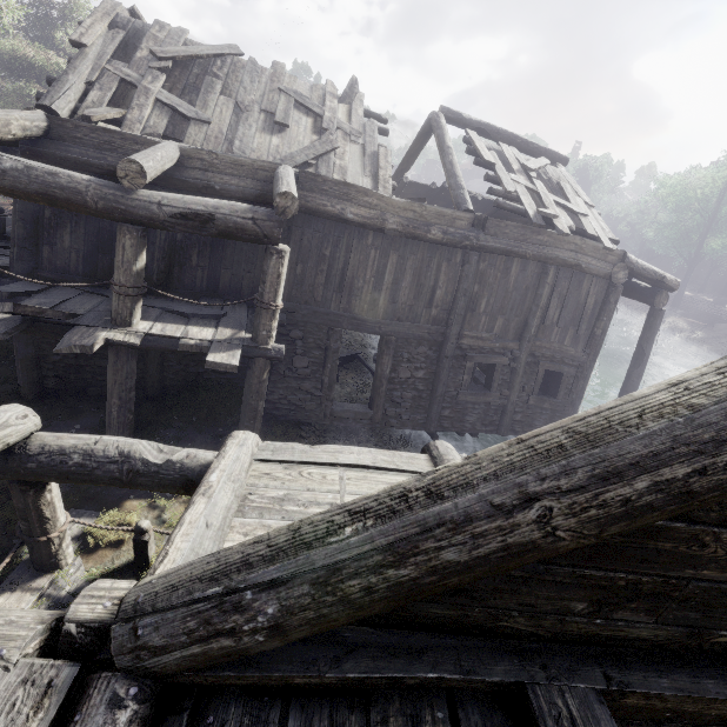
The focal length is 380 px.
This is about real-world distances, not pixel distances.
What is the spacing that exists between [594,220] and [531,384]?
512cm

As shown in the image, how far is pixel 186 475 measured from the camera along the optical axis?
4.06 metres

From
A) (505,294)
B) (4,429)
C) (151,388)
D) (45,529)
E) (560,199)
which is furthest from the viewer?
(560,199)

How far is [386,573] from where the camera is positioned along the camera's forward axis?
1.45 metres

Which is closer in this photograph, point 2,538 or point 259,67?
point 2,538

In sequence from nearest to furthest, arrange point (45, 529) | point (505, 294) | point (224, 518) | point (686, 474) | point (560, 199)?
point (686, 474), point (224, 518), point (45, 529), point (505, 294), point (560, 199)

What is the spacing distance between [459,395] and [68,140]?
1053 centimetres

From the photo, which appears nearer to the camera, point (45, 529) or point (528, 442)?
point (528, 442)

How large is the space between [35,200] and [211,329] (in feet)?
10.0

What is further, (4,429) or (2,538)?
(2,538)

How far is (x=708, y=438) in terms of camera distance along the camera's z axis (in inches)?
50.1

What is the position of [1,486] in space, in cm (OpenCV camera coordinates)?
(-570, 194, 592)

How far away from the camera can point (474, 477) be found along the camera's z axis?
1491mm

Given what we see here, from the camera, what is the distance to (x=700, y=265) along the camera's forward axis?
50.7 meters

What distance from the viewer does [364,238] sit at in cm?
891

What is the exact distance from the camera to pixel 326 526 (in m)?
1.61

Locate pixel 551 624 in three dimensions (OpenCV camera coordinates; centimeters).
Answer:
(99, 138, 199)

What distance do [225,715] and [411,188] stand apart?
16904 mm

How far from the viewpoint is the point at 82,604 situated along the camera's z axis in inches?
73.3

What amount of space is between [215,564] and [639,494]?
1.74 meters

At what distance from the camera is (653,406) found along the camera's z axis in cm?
140

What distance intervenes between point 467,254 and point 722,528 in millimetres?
8619

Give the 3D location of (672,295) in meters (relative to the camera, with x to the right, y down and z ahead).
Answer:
(29.50, -6.47, 36.06)
